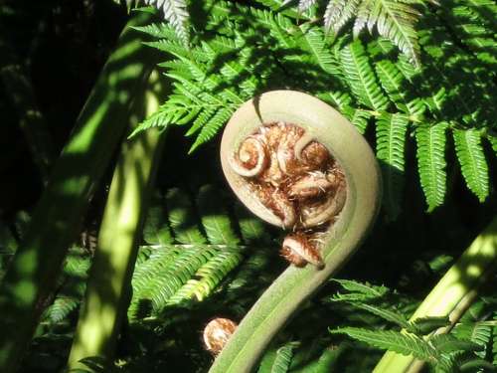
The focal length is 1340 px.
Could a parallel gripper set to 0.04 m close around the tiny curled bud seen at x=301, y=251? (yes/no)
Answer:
Yes
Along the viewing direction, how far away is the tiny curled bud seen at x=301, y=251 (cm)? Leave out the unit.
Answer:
76
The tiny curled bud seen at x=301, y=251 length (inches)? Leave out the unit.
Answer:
1
